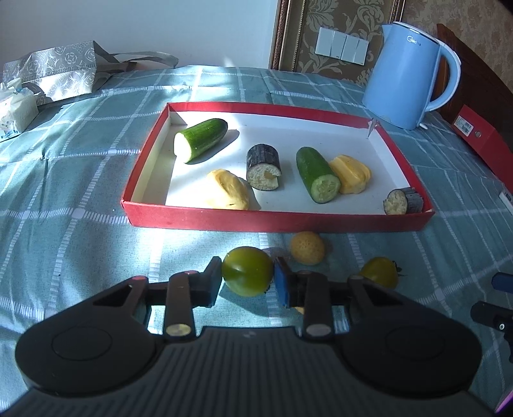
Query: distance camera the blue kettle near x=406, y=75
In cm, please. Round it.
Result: 37 cm
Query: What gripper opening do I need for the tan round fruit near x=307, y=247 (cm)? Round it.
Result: 3 cm
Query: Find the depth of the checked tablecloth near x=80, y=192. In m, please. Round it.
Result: 0.21 m
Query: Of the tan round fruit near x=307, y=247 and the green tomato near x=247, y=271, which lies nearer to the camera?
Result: The green tomato
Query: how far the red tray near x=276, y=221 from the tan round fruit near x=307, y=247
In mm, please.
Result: 34 mm
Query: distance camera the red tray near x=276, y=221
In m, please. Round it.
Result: 0.19 m
